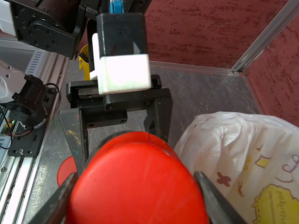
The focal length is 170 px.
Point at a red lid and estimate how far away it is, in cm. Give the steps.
Position in the image: (137, 174)
Opposite edges: (74, 186), (198, 186)
Size in pixels = 198 − 74 = 124 px
Physical size ≈ 5.6 cm
Depth = focal length × physical size ÷ size in pixels = 170 × 5.6 ÷ 124 = 7.7 cm
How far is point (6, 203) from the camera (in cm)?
38.1
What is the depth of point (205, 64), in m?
0.77
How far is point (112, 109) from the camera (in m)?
0.18
